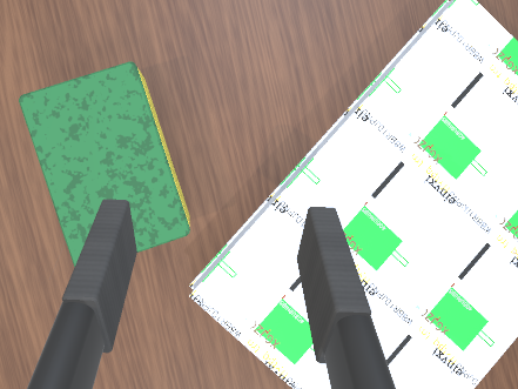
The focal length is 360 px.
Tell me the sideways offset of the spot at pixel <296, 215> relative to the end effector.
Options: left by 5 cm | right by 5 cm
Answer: right by 5 cm
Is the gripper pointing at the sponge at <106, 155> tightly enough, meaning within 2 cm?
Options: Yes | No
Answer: No
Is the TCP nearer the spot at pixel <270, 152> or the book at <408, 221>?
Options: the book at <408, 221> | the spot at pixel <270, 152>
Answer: the spot at pixel <270, 152>
